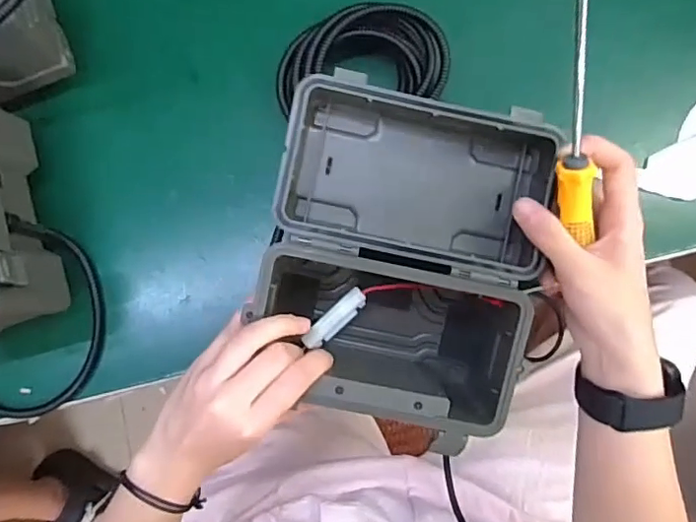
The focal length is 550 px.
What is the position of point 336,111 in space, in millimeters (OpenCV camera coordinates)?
(-8, -101, 369)

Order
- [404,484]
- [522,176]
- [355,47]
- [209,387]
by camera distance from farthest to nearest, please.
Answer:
1. [404,484]
2. [355,47]
3. [522,176]
4. [209,387]

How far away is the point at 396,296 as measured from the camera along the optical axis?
42.4cm

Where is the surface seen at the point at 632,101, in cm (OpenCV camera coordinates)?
(22.9, -12.8, 44.2)

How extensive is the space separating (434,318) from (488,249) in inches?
3.09

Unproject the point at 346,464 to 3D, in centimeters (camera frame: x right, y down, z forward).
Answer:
(-0.1, 20.5, 55.2)

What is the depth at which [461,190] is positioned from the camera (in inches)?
14.89

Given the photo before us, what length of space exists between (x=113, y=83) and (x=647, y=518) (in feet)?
1.731

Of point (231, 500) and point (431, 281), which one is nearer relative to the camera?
point (431, 281)

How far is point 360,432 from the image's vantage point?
23.86 inches

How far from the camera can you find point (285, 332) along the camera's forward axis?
349 mm

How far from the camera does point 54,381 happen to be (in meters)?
0.435

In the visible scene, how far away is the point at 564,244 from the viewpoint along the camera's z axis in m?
0.334

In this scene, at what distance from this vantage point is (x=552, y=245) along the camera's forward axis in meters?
0.338

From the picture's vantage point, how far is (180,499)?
36.8 centimetres

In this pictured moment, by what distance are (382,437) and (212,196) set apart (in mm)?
334

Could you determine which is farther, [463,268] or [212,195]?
[212,195]

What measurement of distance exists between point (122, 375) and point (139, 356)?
2.0cm

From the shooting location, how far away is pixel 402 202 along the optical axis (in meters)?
0.380

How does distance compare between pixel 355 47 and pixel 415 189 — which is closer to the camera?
pixel 415 189

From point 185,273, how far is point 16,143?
6.24 inches

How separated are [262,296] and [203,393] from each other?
2.70 inches

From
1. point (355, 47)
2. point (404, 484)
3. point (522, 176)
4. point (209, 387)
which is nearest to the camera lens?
point (209, 387)
